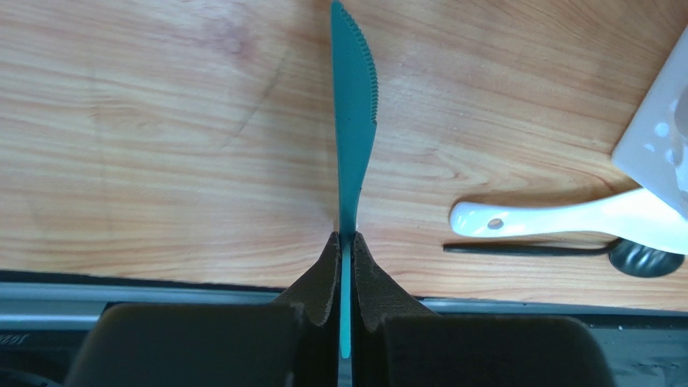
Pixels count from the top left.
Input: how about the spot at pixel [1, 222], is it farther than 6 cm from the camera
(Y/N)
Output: Y
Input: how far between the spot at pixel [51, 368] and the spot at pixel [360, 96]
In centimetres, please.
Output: Looks like 20.4 cm.
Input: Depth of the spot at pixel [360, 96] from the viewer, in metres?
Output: It's roughly 0.116 m from the lens.
